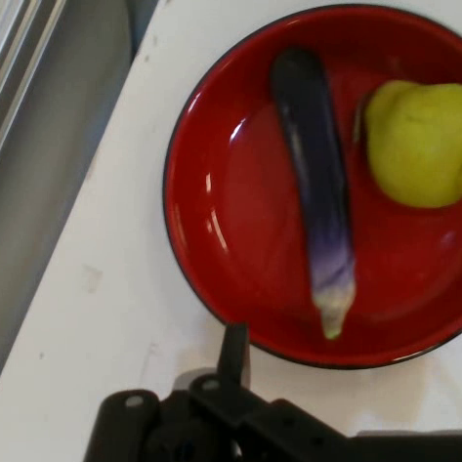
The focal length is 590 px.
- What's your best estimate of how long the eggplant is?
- approx. 7.3 in
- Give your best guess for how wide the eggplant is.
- approx. 1.2 in
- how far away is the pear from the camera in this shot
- approx. 13.3 in
